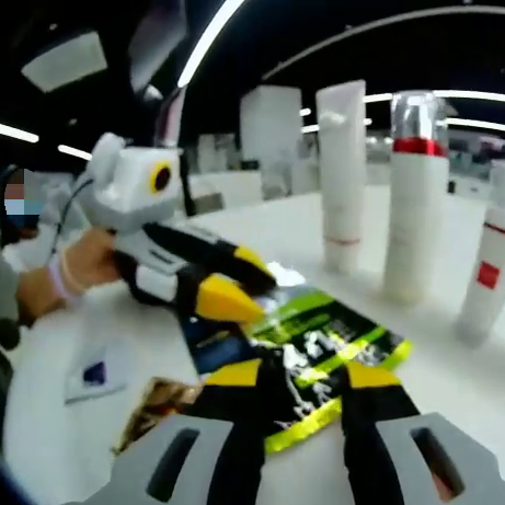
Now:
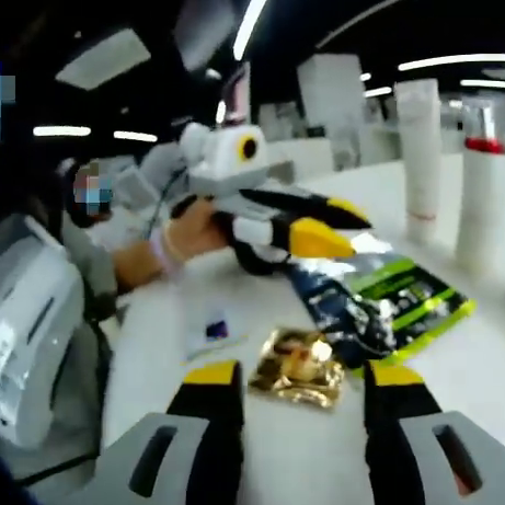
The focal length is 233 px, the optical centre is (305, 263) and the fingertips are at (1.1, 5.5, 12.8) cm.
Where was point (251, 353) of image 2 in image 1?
[125, 408]
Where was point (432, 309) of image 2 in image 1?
[354, 355]
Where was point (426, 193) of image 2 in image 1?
[347, 213]
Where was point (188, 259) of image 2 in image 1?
[89, 289]
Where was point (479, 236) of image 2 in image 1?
[413, 253]
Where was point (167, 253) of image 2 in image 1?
[65, 282]
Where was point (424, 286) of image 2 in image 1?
[343, 326]
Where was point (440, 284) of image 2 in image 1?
[366, 322]
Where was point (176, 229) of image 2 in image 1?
[73, 258]
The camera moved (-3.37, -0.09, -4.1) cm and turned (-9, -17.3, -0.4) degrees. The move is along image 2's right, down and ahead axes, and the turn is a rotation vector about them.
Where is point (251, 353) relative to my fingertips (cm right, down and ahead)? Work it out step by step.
In image 1: (125, 408)
Lens distortion: too large to triangulate
Estimated depth ≈ 17.1 cm
Right of the camera ≈ -4.3 cm
Down from the camera ≈ 7.1 cm
From the fingertips = (right, down, depth) - fingertips = (-4.3, 7.1, 17.1) - (1.1, 5.5, 12.8) = (-5.4, 1.6, 4.3) cm
Between the fingers? no
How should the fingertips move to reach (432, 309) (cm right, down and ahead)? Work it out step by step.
In image 1: (354, 355)
Lens distortion: noticeable, but triangulation still works here
With the camera's turn undone = (354, 355) rotated by (9, 17.3, 0.4) degrees = (430, 323)
Shift in y = 323 - 309 = 14 px
Pixels from centre = 323 - 263 = 60 px
Depth = (focal length * move down - pixels from centre * move ahead) / shift = (233 * (-0.09) - 60 * (-4.1)) / 14 = (-20.97 - (-246)) / 14 = 225.03 / 14 = 16.1 cm
Right of the camera ≈ 9.9 cm
Down from the camera ≈ 3.6 cm
From the fingertips = (right, down, depth) - fingertips = (9.9, 3.6, 16.1) - (1.1, 5.5, 12.8) = (8.8, -1.9, 3.3) cm
Between the fingers? no
